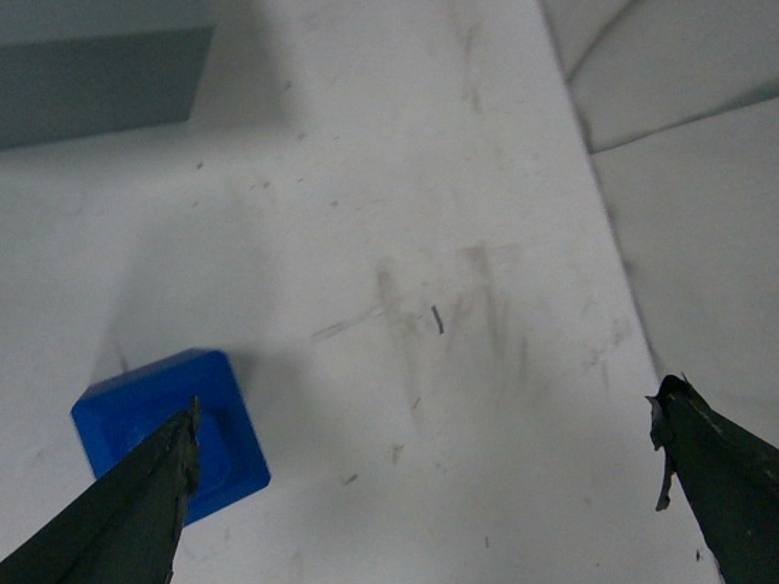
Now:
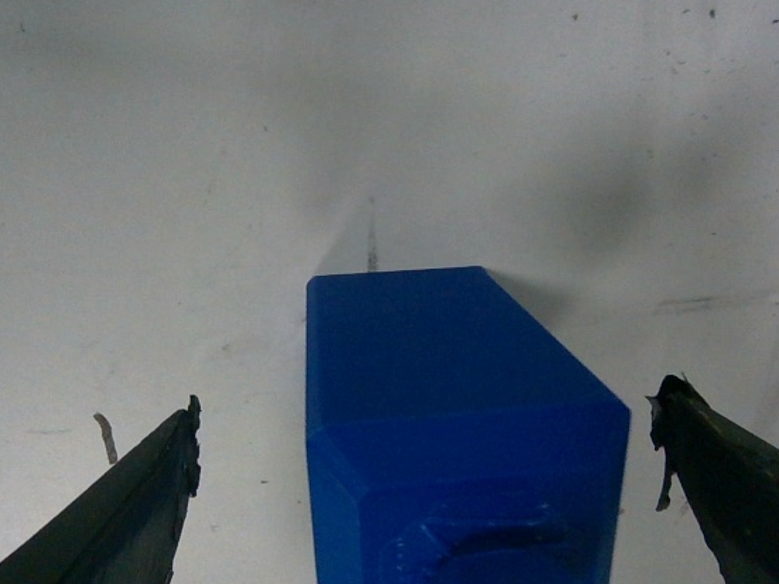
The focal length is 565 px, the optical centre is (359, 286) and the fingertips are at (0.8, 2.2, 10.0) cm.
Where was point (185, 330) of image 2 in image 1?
[6, 450]
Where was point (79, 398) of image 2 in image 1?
out of view
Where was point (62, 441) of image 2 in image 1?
out of view
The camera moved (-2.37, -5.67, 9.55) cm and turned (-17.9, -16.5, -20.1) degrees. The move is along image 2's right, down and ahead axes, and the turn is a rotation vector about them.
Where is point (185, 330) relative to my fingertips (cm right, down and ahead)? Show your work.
Match in image 1: (6, 450)
Lens distortion: small
Without the rotation = (6, 450) rotated by (17.9, 16.5, 20.1) degrees = (202, 176)
Disparity in y = 176 - 330 = -154 px
Pixels from centre = 176 - 286 = -110 px
Depth = (focal length × move down - pixels from centre × move ahead) / disparity = (565 × (-5.67) - (-110) × 9.55) / (-154) = (-3203.55 - (-1050.5)) / (-154) = -2153.05 / (-154) = 14.0 cm
Right of the camera = (x - centre x) × depth / focal length = (185 - 359) × 14.0 / 565 = -4.3 cm
Down from the camera = (y - centre y) × depth / focal length = (330 - 286) × 14.0 / 565 = 1.1 cm
From the fingertips = (right, down, depth) - fingertips = (-4.3, 1.1, 14.0) - (0.8, 2.2, 10.0) = (-5.1, -1.1, 4.0) cm
Would the fingertips close on that exact spot? no
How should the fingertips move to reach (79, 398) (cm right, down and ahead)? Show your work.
Match in image 1: out of view, so can't triangulate
Estimated depth ≈ 14.4 cm
Right of the camera = (x - centre x) × depth / focal length = (79 - 359) × 14.4 / 565 = -7.1 cm
Down from the camera = (y - centre y) × depth / focal length = (398 - 286) × 14.4 / 565 = 2.9 cm
From the fingertips = (right, down, depth) - fingertips = (-7.1, 2.9, 14.4) - (0.8, 2.2, 10.0) = (-7.9, 0.7, 4.4) cm
Would the fingertips close on that exact spot? no
